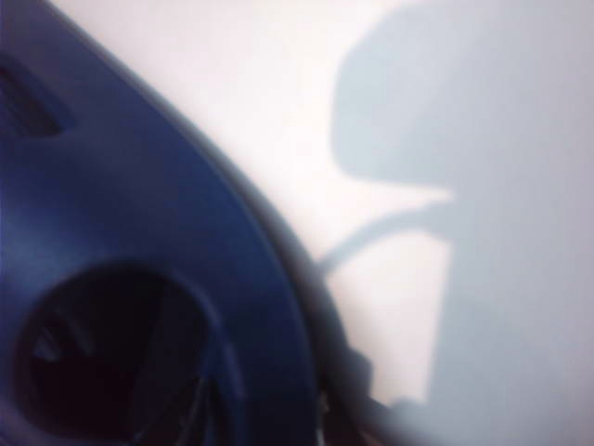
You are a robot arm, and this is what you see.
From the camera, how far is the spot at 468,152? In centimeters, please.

6.7 cm

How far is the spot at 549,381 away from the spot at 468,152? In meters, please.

0.038 m

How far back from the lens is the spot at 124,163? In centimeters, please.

9.5 cm

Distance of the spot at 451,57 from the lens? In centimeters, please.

6.5 cm

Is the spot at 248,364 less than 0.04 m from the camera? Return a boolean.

False

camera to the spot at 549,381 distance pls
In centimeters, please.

6.7 cm

